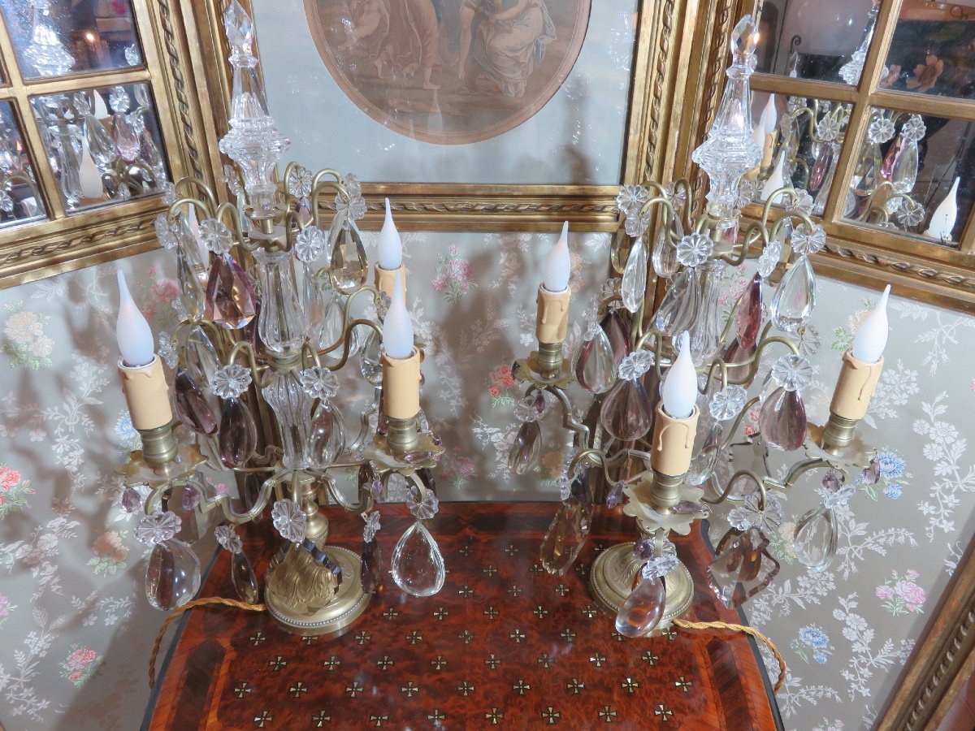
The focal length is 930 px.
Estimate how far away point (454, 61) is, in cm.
92.0
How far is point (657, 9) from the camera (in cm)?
90.9
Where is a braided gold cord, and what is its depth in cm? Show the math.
Location: (190, 606)
Endpoints: (149, 657), (262, 604)
Size in the image = sqrt((262 - 149)**2 + (657 - 604)**2) = 125 px
Actual size ~ 12.2 cm
Distance from the camera = focal length * actual size / size in the image = 930 * 12.2 / 125 = 90.8 cm
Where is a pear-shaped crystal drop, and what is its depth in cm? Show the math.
Location: (795, 296)
Endpoints: (785, 330), (806, 257)
Size in the image = sqrt((806 - 785)**2 + (330 - 257)**2) = 76 px
Actual size ~ 6.3 cm
Distance from the camera = focal length * actual size / size in the image = 930 * 6.3 / 76 = 77.1 cm
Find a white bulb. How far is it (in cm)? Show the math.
Location: (132, 330)
Endpoints: (118, 270), (140, 366)
Size in the image = sqrt((140 - 118)**2 + (366 - 270)**2) = 98 px
Actual size ~ 7.4 cm
Distance from the camera = focal length * actual size / size in the image = 930 * 7.4 / 98 = 70.2 cm
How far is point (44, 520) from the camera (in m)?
0.99
